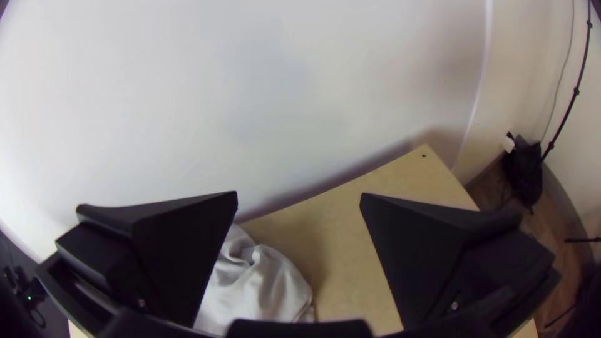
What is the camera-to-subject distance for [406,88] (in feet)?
0.996

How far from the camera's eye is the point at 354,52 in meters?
0.241

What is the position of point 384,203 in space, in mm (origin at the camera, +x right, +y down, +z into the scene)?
(37, 26, 85)

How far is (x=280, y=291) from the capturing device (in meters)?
0.229

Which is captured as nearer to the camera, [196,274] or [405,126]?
[196,274]

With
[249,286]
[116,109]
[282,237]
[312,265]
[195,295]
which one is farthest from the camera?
[282,237]

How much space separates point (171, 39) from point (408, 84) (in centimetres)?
32.7

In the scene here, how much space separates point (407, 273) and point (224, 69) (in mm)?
229

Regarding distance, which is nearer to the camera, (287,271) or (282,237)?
(287,271)

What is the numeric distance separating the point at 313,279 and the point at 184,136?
250mm

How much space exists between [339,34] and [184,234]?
0.785 ft

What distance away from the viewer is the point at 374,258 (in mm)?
241

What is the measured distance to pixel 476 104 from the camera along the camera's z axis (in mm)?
401

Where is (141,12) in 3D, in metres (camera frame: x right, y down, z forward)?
(-0.155, -0.128, 0.138)

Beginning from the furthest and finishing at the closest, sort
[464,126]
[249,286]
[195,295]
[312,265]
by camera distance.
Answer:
[464,126] → [312,265] → [249,286] → [195,295]

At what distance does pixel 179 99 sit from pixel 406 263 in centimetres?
24.9

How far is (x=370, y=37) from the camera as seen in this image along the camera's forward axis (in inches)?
9.20

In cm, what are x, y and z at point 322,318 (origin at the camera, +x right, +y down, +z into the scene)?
(2.9, 22.2, 20.3)

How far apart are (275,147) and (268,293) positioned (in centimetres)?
20.0

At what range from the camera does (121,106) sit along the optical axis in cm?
18.8

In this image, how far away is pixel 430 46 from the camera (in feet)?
0.867

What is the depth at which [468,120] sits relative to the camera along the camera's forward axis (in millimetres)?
435

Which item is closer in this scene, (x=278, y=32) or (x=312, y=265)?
(x=278, y=32)
